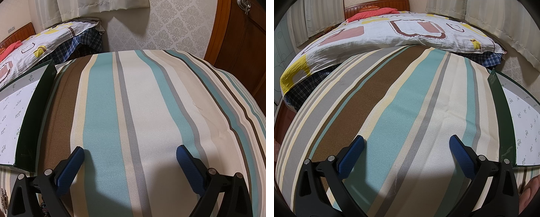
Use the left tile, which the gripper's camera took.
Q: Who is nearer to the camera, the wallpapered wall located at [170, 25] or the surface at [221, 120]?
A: surface at [221, 120]
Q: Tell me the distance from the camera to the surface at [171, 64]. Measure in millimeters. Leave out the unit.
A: 216
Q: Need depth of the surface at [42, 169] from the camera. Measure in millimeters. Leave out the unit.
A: 87
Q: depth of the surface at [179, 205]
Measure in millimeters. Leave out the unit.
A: 73
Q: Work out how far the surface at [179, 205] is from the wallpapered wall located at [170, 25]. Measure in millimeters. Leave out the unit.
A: 671
